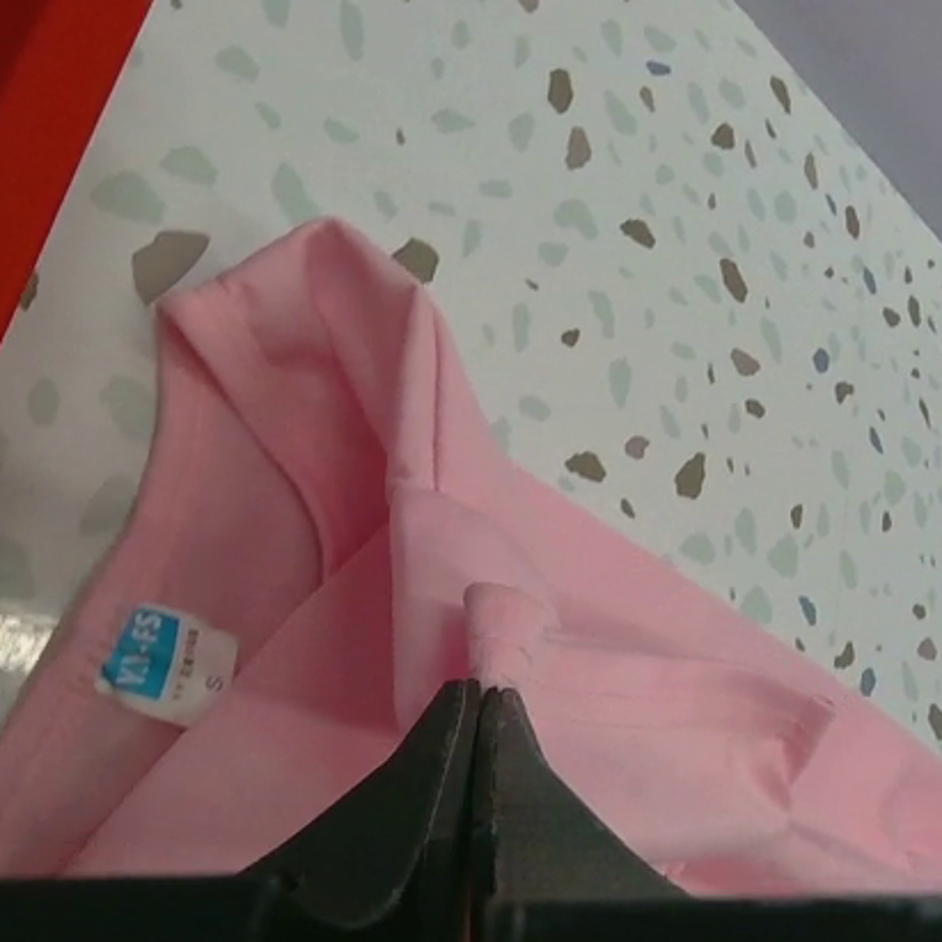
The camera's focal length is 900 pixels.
What's the spacing between the jaw tips and the pink cloth near [335, 514]? Roughly is fine.
Answer: 4 in
From fingertips to the size label near [173, 663], what's the distance? Roughly is fine.
Answer: 4 in
